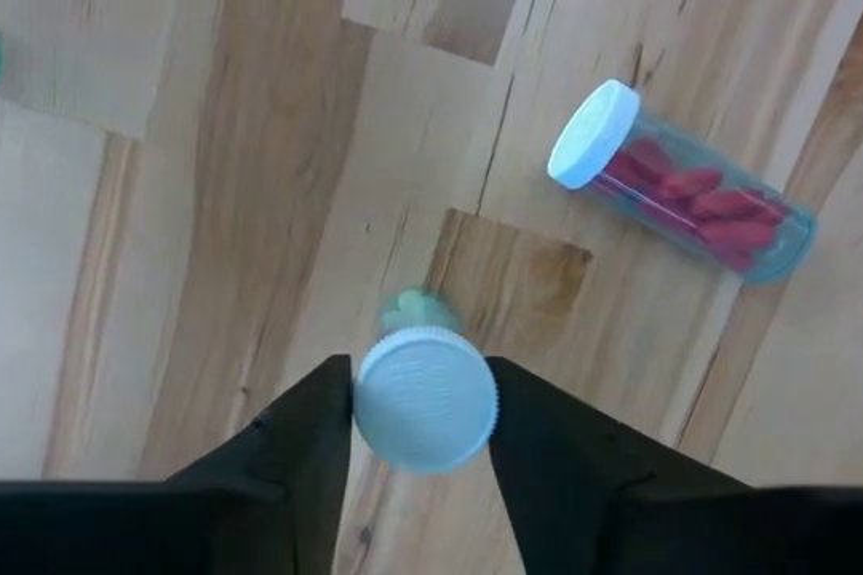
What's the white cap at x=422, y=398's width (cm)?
The white cap at x=422, y=398: about 2.5cm.
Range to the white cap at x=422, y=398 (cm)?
Estimated at 8.9cm.
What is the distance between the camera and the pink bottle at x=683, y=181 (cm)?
Roughly 13.5cm.
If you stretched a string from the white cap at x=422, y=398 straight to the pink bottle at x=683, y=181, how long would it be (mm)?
I get 98mm.
